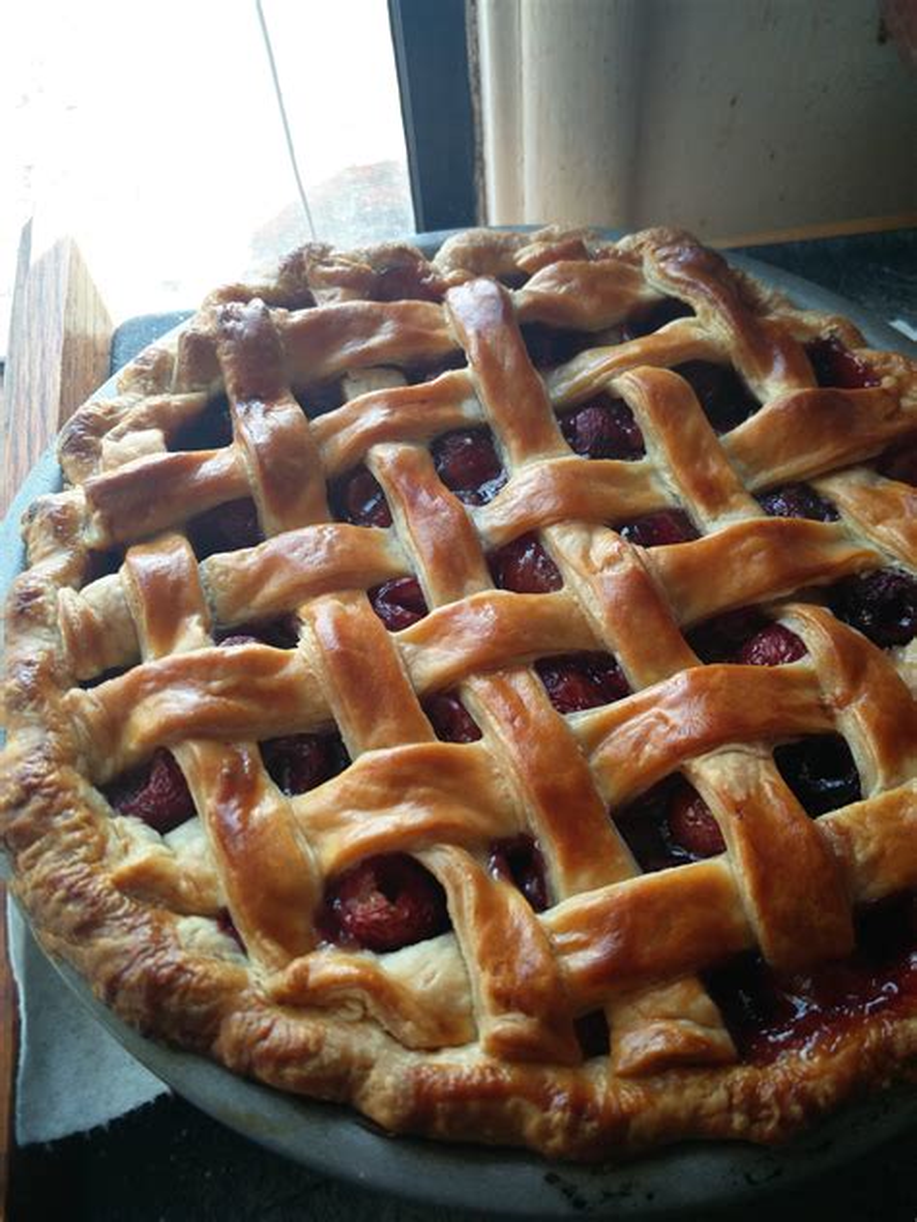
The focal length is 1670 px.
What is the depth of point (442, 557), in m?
0.365
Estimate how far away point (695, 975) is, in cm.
31.4
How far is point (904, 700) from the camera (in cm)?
34.2
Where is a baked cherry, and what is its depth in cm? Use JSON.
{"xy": [385, 903], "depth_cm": 32.3}
